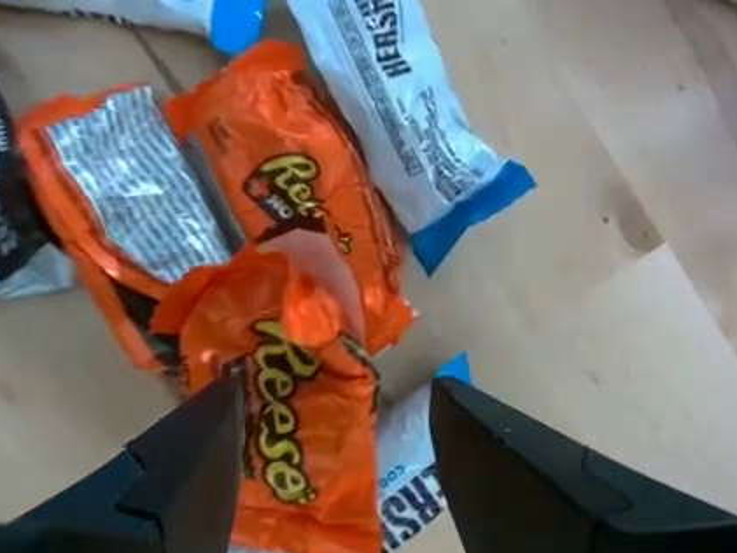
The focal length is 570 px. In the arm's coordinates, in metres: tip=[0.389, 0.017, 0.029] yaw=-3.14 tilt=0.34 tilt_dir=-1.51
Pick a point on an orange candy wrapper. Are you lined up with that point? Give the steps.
Orange candy wrapper: at (252, 314)
Spot straight below the gripper: (350, 399)
Error right in the picture ≈ -0.021 m
Error up in the picture ≈ 0.018 m
Picture right, in the arm's axes = (cos(yaw), sin(yaw)) = (cos(-3.14), sin(-3.14)) = (-1.000, -0.002)
Picture up, in the arm's axes = (-sin(yaw), cos(yaw)) = (0.002, -1.000)
Move = error right × picture right + error up × picture up = -0.021 × (-1.000, -0.002) + 0.018 × (0.002, -1.000) = (0.021, -0.018) m
Target = tip + move = (0.389, 0.017) + (0.021, -0.018) = (0.410, -0.001) m
Length of the move = √(0.021² + (-0.018)²) = 0.028 m
Lined up (within 0.02 m)? 0.028 ≥ 0.02, so no
